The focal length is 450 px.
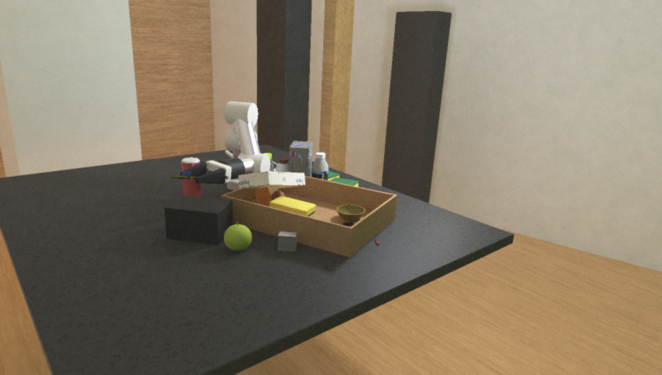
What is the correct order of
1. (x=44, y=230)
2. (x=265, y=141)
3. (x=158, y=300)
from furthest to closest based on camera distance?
(x=265, y=141), (x=44, y=230), (x=158, y=300)

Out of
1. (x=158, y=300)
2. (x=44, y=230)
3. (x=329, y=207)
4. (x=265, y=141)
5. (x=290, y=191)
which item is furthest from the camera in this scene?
(x=265, y=141)

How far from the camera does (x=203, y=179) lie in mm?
1230

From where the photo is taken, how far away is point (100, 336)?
2.509 ft

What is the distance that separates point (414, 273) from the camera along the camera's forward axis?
1024mm

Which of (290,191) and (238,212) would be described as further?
(290,191)

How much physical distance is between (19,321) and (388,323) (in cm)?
167.2

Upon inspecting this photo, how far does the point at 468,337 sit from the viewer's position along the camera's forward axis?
206.0 cm

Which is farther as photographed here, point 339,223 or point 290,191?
point 290,191

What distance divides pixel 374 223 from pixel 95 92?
1.306 metres

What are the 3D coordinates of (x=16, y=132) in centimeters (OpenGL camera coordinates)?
(-116.3, 20.3, -166.6)

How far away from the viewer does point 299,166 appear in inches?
58.67

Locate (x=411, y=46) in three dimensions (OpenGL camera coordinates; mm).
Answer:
(471, 830, -2657)

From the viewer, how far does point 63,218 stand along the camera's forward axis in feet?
4.039

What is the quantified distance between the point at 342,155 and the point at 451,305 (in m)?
1.096

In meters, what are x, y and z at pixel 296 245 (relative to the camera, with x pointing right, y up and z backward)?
(-0.086, -0.144, -1.116)

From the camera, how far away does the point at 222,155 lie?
1.962 meters

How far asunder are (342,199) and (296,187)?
0.560 feet

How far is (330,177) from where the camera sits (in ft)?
5.221

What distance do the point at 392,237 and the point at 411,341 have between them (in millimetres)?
998

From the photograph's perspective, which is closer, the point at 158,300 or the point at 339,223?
the point at 158,300

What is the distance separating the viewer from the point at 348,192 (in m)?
1.387

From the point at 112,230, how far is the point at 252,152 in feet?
1.520
